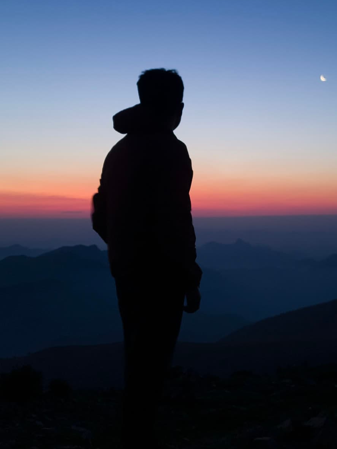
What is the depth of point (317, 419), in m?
4.672
